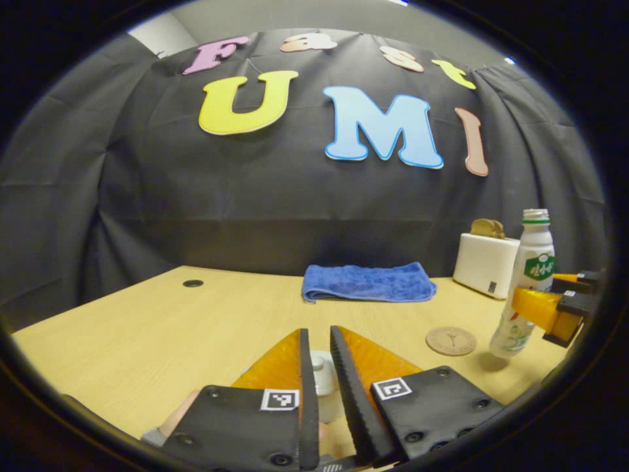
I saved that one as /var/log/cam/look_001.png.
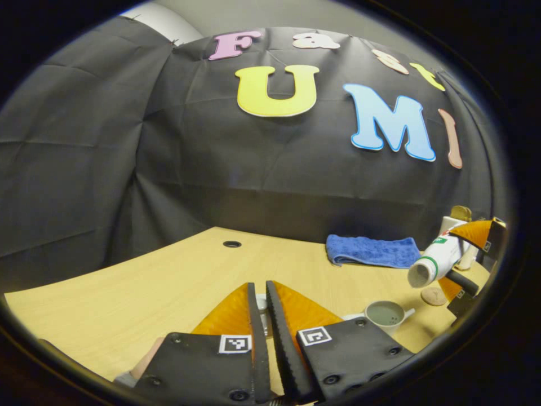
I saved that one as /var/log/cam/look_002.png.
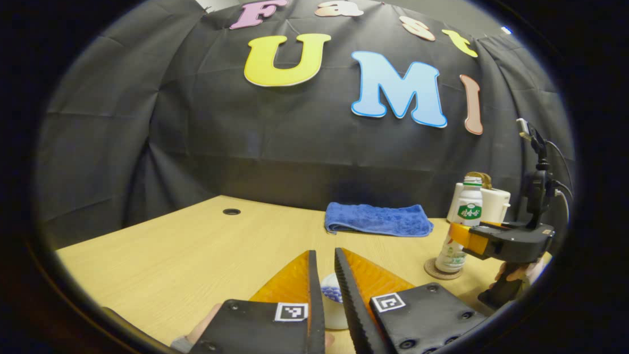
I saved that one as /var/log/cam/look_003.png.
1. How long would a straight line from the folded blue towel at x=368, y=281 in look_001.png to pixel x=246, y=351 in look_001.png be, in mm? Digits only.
341
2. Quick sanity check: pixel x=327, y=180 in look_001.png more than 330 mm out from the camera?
yep
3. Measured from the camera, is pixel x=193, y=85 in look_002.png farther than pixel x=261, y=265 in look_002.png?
yep
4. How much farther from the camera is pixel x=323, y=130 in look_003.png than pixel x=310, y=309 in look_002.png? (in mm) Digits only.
500
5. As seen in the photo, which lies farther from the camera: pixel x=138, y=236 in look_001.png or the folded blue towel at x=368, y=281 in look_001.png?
pixel x=138, y=236 in look_001.png
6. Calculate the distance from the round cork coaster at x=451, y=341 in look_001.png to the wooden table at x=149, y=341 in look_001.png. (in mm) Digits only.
464
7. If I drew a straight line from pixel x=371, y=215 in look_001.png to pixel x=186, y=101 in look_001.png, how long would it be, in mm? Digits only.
848
